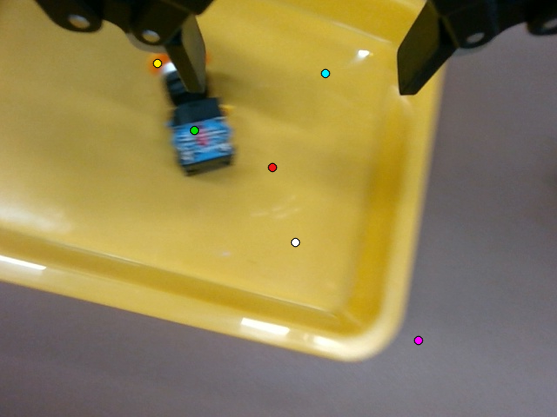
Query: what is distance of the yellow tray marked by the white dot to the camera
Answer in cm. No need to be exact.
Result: 23 cm
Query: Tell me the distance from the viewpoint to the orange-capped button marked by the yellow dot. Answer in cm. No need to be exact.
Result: 21 cm
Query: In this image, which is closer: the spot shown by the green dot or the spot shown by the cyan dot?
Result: the spot shown by the green dot
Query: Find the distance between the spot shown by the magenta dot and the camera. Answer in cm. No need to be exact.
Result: 23 cm
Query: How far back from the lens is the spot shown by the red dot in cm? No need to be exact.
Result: 24 cm
